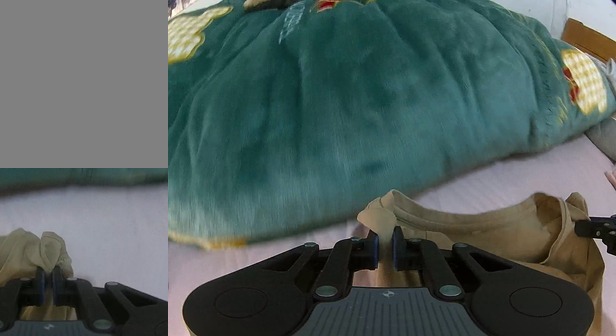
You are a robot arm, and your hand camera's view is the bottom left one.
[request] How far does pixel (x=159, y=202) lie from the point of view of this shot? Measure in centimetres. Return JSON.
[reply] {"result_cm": 35.5}
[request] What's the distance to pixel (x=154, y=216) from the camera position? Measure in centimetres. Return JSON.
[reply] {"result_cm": 33.4}
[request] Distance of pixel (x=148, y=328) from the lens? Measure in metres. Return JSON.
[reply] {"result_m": 0.060}
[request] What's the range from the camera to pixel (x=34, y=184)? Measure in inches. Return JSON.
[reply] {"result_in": 11.1}
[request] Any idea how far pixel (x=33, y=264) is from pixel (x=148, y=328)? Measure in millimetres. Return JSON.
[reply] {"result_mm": 96}
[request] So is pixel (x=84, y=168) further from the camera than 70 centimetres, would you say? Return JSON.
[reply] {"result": false}
